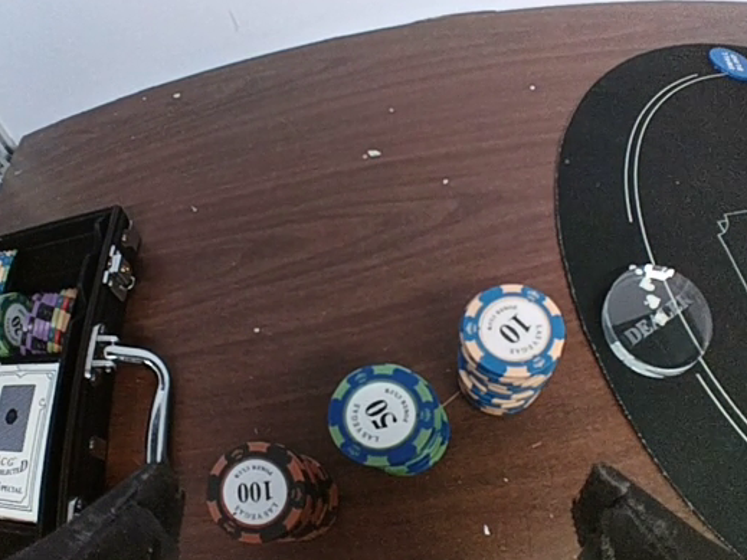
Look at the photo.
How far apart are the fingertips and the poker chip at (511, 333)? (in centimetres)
roughly 10.1 centimetres
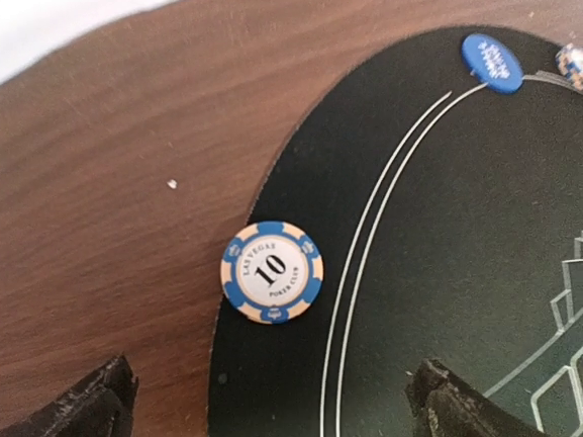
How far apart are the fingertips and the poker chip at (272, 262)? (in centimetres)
roughly 5.0 centimetres
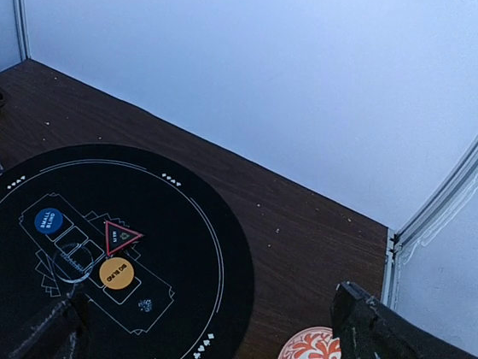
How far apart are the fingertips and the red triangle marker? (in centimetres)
roughly 34.7 centimetres
